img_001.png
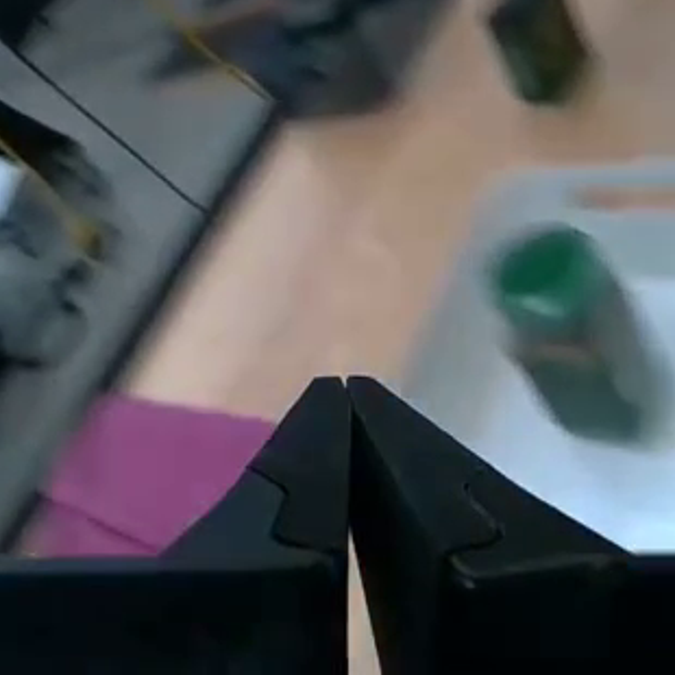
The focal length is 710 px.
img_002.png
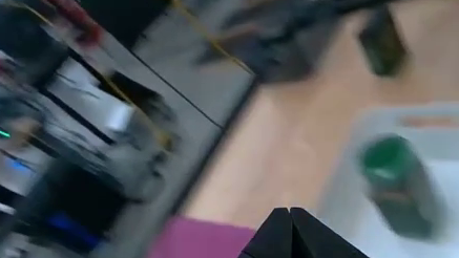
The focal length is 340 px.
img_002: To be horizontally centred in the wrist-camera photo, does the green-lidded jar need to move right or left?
left
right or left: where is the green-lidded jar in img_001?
right
